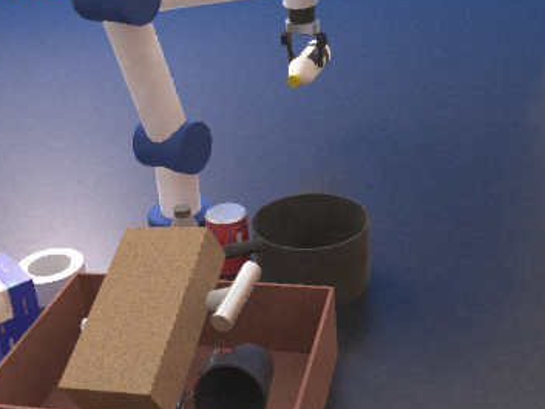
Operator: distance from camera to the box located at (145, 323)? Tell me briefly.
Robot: Estimated at 3.3 feet.
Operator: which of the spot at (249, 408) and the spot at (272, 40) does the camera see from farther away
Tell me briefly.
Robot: Looks like the spot at (272, 40).
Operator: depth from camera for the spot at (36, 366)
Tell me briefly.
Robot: Approximately 3.8 feet.
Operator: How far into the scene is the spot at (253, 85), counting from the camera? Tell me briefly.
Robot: Roughly 7.8 feet from the viewpoint.
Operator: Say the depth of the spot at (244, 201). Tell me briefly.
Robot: Depth: 5.6 feet.
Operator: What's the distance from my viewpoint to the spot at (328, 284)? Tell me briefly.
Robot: Maybe 4.3 feet.
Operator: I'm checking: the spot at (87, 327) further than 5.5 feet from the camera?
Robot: no
